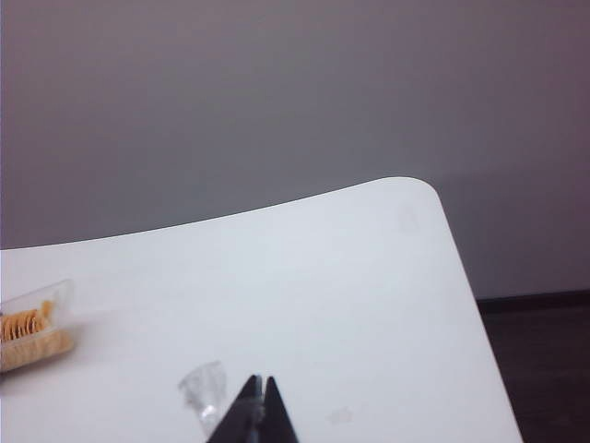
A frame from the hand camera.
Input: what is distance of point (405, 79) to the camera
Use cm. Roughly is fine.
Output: 68 cm
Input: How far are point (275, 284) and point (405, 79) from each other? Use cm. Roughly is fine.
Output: 45 cm
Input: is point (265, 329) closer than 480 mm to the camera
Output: yes
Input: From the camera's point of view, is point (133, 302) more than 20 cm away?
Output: yes
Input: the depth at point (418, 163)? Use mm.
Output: 795 mm
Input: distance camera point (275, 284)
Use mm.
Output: 392 mm
